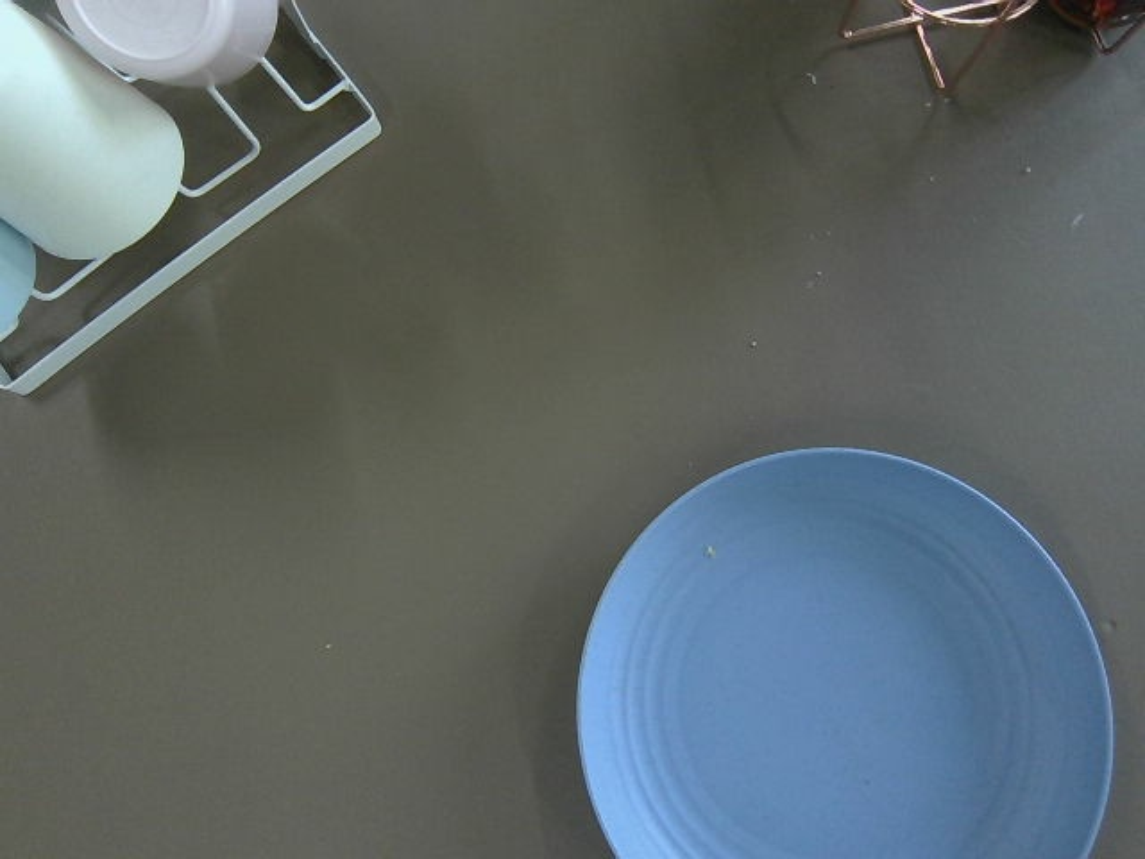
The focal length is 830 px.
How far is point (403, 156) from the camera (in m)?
0.430
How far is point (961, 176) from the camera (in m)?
0.419
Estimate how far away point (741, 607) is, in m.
0.384
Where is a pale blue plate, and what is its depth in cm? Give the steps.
Position in the image: (841, 663)
Opposite edges: (584, 653), (1101, 653)
Size in pixels = 1101 - 584 = 517 px
Real size ≈ 22.3 cm
Depth = focal length × real size / size in pixels = 830 × 22.3 / 517 = 35.8 cm
